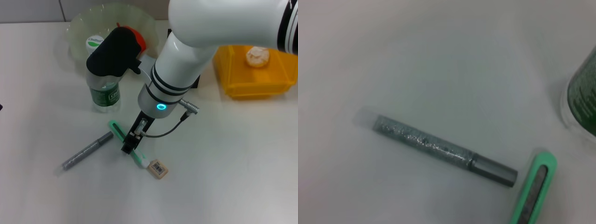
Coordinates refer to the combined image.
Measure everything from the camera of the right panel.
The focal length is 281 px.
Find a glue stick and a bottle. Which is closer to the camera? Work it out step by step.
Glue stick: pixel (438, 147), depth ≈ 20.8 cm
Bottle: pixel (584, 98), depth ≈ 16.6 cm
Comparison: 16.6 < 20.8
Answer: bottle
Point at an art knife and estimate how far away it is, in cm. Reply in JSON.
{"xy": [533, 189], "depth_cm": 20.0}
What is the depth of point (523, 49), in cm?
23.3
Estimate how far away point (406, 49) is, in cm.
24.3
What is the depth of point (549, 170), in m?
0.203
